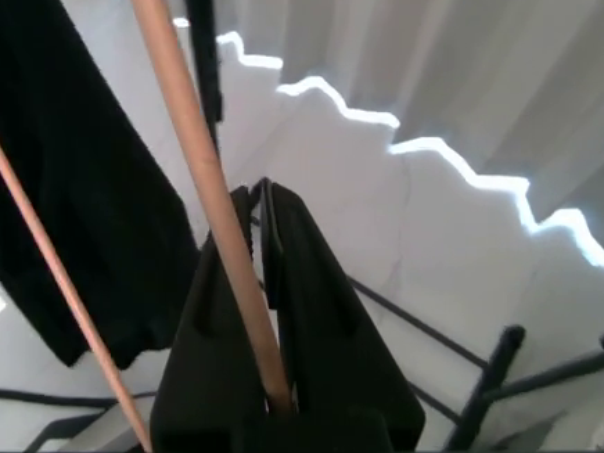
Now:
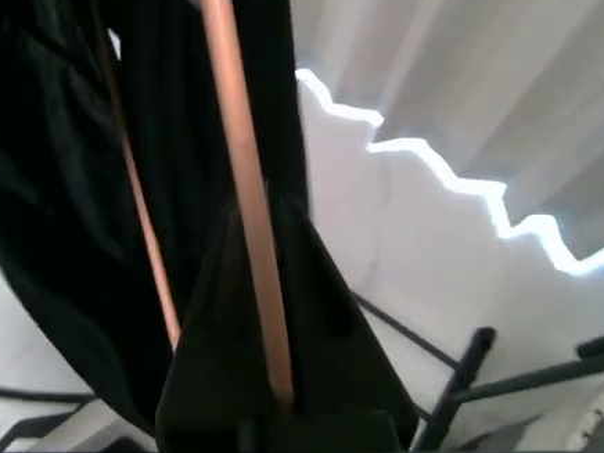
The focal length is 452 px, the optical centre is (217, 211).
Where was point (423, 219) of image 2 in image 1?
[445, 218]
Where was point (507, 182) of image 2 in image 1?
[530, 178]
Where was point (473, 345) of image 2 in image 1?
[501, 344]
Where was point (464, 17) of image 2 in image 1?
[474, 15]
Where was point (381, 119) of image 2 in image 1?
[397, 122]
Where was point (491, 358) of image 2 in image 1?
[521, 356]
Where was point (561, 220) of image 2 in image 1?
[589, 215]
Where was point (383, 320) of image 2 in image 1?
[408, 322]
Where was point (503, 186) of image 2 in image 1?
[526, 182]
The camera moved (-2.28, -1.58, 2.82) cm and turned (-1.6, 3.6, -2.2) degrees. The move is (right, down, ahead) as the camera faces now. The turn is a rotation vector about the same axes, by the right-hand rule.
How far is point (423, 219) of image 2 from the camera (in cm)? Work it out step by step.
Same point in image 1: (445, 218)
Lens distortion: small
Without the rotation = (445, 218) rotated by (1.6, -3.6, 2.2) degrees = (410, 213)
Disparity in x = 410 - 423 = -13 px
Pixels from centre = 410 - 217 = 193 px
Depth = (focal length * move right - pixels from centre * move ahead) / disparity = (452 * (-2.28) - 193 * 2.82) / (-13) = (-1030.56 - 544.26) / (-13) = -1574.82 / (-13) = 121.1 cm
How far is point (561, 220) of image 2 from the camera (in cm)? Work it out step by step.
Same point in image 1: (589, 215)
Lens distortion: too large to triangulate
Depth ≈ 117.7 cm
